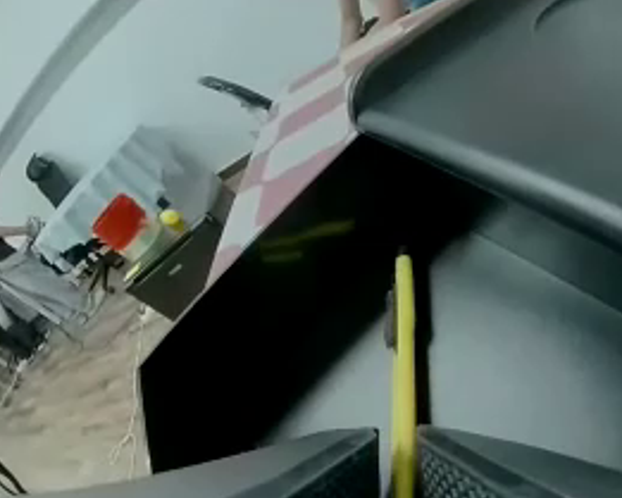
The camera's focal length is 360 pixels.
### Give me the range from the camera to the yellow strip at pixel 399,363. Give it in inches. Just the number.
4.8

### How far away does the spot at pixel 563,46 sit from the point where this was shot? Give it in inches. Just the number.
3.4

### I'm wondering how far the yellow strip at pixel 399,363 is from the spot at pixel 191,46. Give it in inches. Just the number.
103.1

